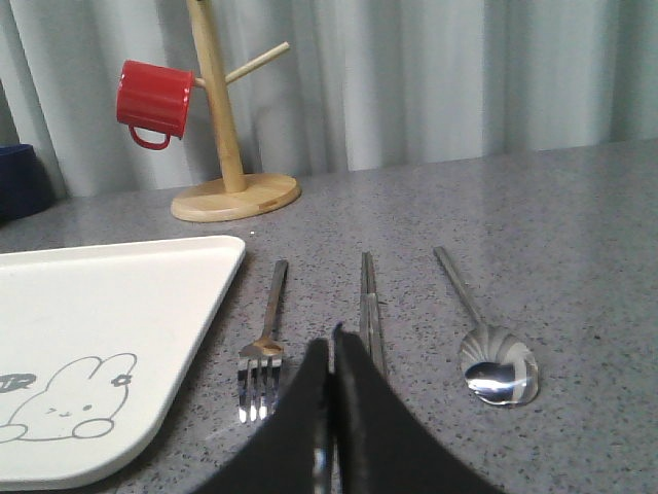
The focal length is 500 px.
Q1. Need the left-right offset of the fork handle at <282, 265> wrt the fingertips.
A1. It's 4.0 centimeters to the left.

Q2. Need the left-right offset of the spoon wrt the fingertips.
A2. It's 8.5 centimeters to the right.

Q3. What forward distance along the tool axis separates the fingertips from the fork handle at <282, 265>?
A3. Roughly 27.8 centimeters ahead of the tips.

